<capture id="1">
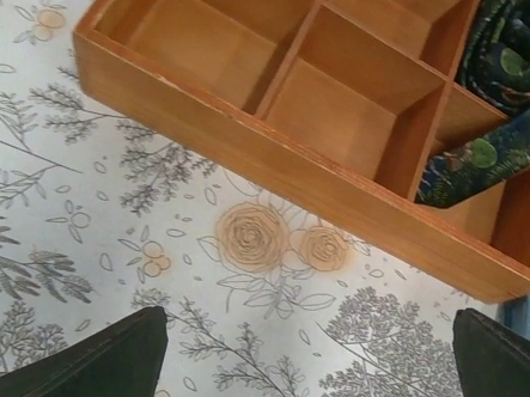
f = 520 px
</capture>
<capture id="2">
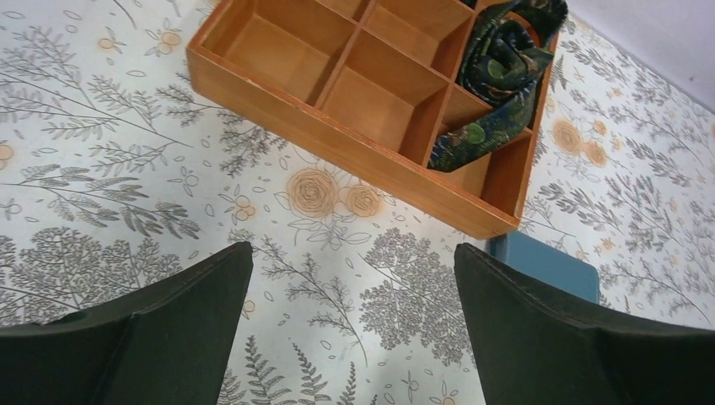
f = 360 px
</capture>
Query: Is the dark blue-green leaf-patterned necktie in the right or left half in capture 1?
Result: Right
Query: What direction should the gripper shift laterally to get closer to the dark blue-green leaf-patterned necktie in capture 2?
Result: Right
